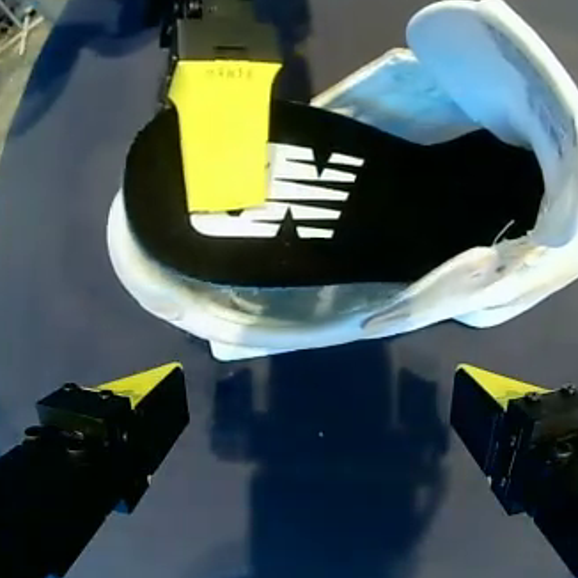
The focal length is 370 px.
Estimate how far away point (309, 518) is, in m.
0.179
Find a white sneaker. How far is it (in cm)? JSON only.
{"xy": [328, 265], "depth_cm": 12.9}
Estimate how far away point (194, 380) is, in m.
0.204
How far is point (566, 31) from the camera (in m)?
0.260
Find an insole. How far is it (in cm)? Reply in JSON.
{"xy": [369, 206], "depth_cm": 14.1}
